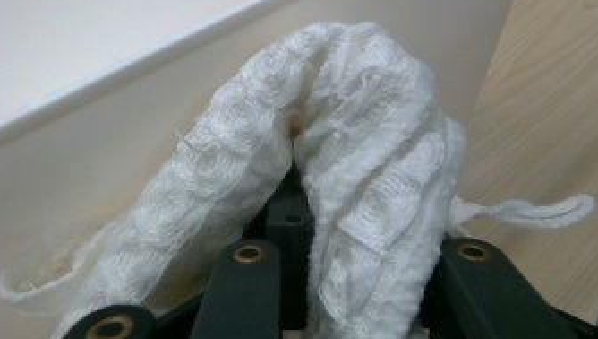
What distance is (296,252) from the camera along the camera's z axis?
0.079m

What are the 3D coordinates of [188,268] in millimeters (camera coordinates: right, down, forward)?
(-23, 21, 82)

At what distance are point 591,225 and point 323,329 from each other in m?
0.177

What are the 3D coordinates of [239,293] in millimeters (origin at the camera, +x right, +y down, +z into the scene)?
(-10, 20, 63)

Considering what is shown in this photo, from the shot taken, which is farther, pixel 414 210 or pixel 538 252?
pixel 538 252

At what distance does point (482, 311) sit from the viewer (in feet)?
0.190

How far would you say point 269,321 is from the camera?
56mm

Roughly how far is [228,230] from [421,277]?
41mm

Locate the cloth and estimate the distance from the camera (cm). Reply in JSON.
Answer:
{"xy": [357, 155], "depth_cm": 7.6}

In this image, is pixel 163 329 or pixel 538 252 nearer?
pixel 163 329

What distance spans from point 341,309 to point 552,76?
0.245 m

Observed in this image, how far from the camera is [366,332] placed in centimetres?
6.8

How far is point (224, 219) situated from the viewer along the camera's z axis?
0.083 m

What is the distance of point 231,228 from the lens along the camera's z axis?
0.279 feet

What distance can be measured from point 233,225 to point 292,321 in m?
0.024

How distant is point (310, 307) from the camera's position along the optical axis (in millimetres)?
77

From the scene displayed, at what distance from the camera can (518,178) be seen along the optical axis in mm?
206
